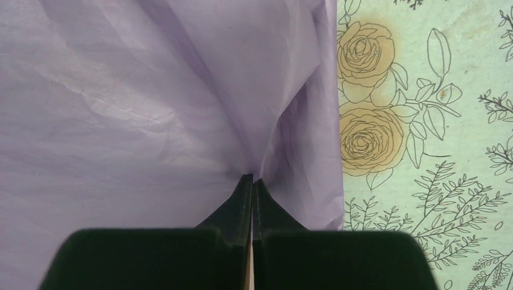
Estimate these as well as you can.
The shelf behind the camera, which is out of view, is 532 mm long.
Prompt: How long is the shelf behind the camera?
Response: 532 mm

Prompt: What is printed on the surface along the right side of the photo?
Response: It has a pattern of outlined roses, leaves and sprigs.

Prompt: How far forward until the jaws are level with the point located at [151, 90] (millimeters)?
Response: 28

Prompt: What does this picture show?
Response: A dark gripper is at the edge of a thin, creased purple sheet of material lying on a floral-patterned surface.

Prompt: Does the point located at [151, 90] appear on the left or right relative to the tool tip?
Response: left

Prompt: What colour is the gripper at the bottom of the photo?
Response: Black

